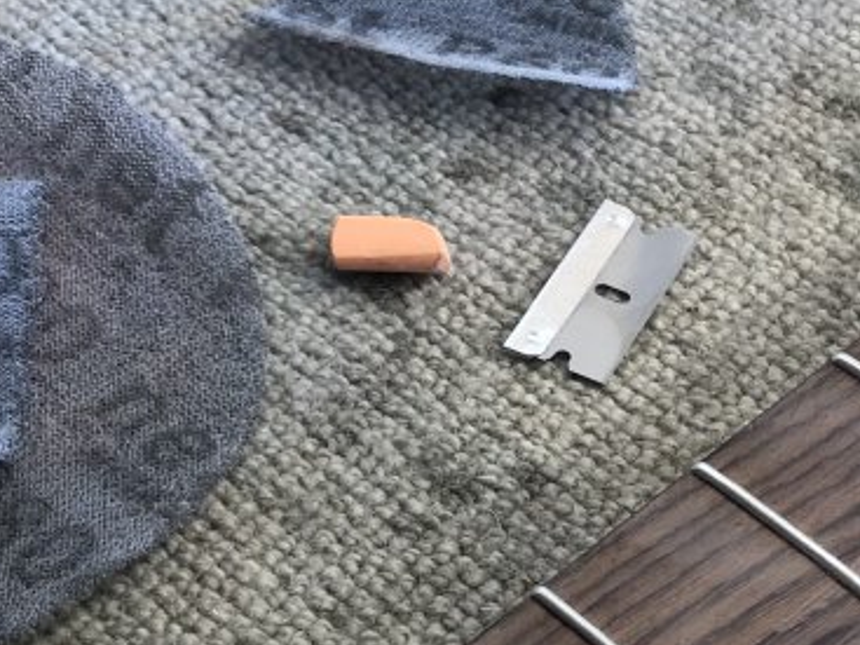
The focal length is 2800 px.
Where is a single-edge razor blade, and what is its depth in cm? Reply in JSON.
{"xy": [601, 294], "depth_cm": 48.7}
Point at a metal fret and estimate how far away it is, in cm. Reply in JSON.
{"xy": [818, 557], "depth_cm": 41.4}
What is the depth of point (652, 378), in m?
0.48
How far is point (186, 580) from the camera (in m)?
0.46
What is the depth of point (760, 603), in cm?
41.1
